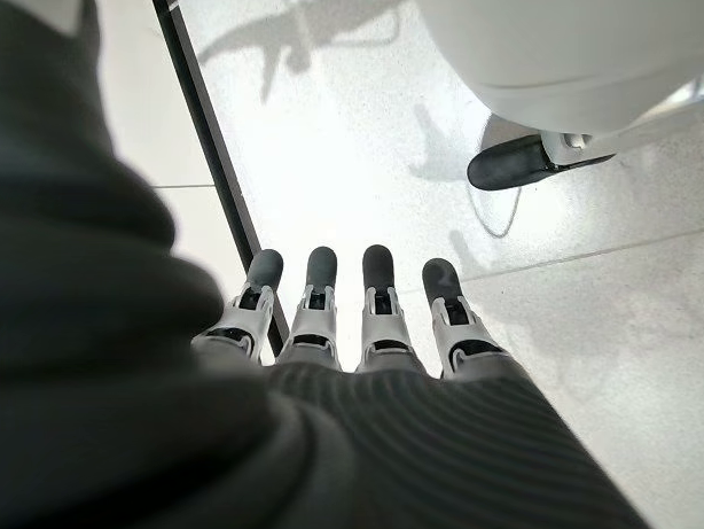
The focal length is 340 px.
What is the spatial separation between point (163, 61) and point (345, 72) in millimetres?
297

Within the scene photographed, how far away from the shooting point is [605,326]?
492 millimetres

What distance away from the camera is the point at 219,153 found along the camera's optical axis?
2.022ft

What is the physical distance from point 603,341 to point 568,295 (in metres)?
0.08

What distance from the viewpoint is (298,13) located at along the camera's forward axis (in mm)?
558

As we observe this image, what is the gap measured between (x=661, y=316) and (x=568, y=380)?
144 millimetres

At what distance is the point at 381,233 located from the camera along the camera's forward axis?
0.59 metres

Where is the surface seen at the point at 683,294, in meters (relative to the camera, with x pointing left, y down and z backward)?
(-0.421, 0.038, -0.456)

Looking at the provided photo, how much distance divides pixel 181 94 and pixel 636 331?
77.2cm

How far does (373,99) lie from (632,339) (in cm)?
50.8

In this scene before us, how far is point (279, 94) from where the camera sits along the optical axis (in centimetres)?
59.0

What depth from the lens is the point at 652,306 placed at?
0.47 m

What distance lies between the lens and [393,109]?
54.9 cm

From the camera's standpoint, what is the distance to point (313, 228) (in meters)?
0.62

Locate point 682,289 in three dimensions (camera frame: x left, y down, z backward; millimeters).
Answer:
(-419, 32, -456)

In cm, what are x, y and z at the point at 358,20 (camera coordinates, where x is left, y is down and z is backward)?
(-0.9, -38.4, -53.9)

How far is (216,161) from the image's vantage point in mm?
607

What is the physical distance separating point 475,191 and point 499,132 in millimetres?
84
